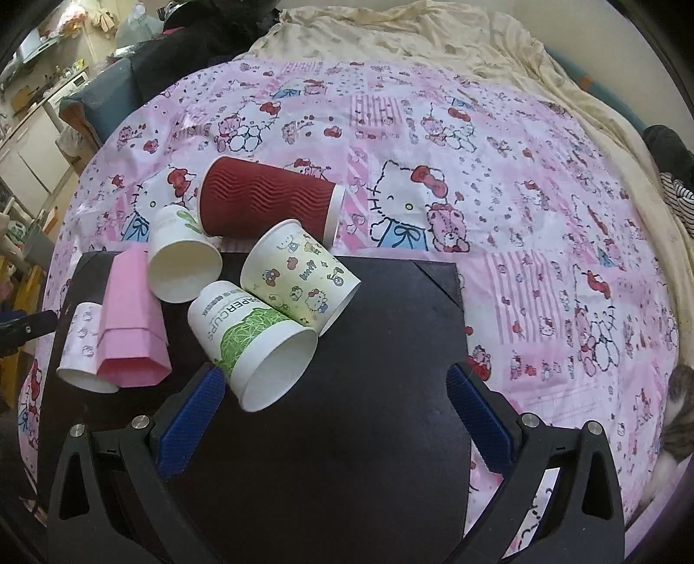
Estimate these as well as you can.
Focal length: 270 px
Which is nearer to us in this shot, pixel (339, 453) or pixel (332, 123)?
pixel (339, 453)
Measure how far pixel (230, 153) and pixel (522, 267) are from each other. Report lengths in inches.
16.0
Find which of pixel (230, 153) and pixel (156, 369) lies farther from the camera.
pixel (230, 153)
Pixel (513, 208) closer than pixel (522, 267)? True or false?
False
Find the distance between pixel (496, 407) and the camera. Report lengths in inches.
2.8
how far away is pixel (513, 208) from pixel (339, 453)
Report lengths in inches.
12.8
